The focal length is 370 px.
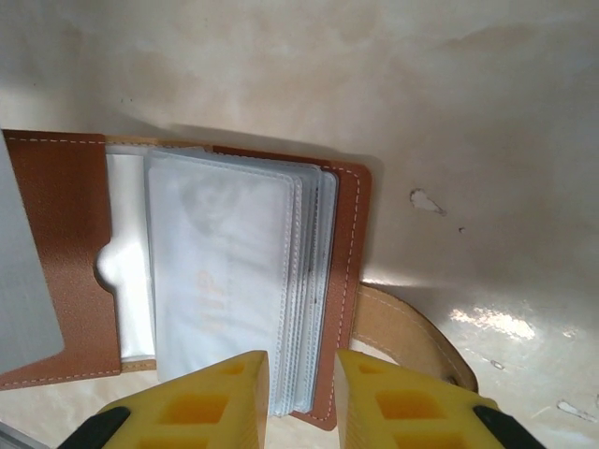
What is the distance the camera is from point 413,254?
119 millimetres

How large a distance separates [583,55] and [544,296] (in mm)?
66

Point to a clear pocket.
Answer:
[220,281]

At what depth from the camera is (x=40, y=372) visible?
0.495ft

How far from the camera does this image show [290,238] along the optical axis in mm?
120

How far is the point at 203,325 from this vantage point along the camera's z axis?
0.463ft

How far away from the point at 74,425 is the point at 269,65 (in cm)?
23.2

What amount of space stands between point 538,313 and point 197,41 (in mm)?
141

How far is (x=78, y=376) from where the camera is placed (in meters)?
0.157

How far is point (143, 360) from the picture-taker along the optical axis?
16.3 cm

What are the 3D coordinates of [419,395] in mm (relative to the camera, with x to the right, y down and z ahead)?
(23, 32, 69)

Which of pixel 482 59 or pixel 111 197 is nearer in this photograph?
pixel 482 59

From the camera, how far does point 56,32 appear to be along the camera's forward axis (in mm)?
146

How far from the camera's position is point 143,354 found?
162 millimetres

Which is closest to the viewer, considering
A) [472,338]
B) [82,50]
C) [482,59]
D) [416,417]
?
[416,417]

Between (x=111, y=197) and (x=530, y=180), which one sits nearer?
(x=530, y=180)

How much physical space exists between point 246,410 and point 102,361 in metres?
0.124

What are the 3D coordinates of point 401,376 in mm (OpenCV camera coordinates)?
(20, 30, 74)
